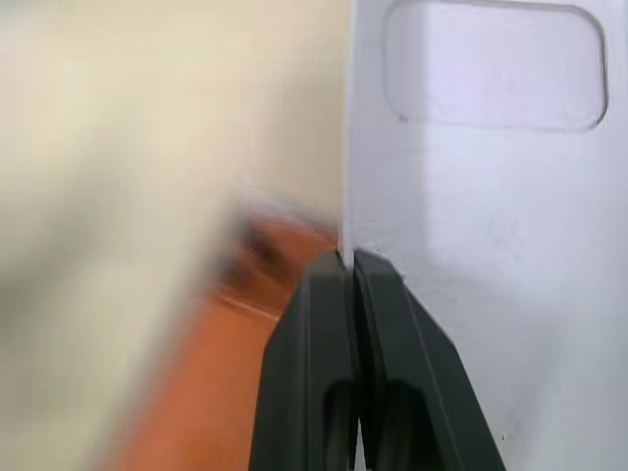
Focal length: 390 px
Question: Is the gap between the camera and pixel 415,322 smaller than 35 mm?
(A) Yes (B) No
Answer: B

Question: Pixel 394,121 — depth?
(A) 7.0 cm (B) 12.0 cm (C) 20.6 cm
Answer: B

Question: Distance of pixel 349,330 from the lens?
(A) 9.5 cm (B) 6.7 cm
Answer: B

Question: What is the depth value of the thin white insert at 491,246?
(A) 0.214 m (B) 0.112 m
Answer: B

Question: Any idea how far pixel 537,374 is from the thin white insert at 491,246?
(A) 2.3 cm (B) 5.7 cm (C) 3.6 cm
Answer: C

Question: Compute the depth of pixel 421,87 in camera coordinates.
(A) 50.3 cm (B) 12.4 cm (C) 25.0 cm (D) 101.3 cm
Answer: B

